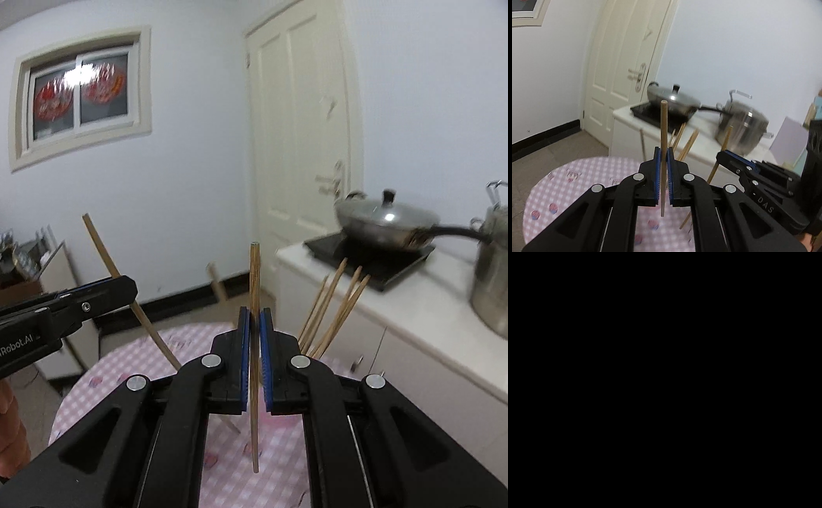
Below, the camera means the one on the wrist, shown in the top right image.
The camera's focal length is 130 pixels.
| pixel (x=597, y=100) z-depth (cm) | 135.2 |
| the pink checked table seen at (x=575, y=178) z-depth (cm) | 32.3 |
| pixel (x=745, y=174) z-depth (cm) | 11.9 |
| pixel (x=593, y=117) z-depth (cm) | 146.5 |
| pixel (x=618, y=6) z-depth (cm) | 90.4 |
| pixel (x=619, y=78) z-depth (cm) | 115.2 |
